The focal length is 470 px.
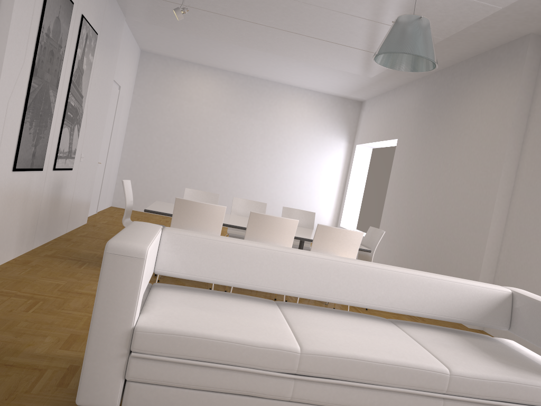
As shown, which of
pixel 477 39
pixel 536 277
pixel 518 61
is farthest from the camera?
pixel 477 39

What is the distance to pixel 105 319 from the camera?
2012 mm

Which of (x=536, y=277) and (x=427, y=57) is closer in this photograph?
(x=427, y=57)

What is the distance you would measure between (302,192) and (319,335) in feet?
28.6

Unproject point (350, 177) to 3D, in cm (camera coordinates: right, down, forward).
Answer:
(185, -37, 1092)

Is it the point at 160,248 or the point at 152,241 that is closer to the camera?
the point at 152,241

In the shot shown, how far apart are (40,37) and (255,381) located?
3.61 metres

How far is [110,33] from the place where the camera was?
668cm

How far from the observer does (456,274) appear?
5949mm

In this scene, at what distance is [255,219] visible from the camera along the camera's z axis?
4.40 m

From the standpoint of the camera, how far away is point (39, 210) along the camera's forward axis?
5.10 meters

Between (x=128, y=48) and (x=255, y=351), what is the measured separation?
26.7 ft

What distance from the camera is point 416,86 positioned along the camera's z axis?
824cm

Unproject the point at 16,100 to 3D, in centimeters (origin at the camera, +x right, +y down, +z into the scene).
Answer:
(-214, -78, 395)

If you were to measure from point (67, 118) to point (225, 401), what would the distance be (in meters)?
4.31

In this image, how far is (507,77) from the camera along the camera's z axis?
5.68m

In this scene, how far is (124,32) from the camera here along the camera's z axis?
837 centimetres

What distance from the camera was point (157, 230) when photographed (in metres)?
2.56

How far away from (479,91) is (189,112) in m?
6.32

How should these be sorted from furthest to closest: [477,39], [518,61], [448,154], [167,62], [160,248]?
[167,62] > [448,154] > [477,39] > [518,61] > [160,248]

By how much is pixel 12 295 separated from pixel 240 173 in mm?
7420

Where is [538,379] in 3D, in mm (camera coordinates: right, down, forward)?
(1357, 941, 2370)

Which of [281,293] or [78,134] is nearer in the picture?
[281,293]
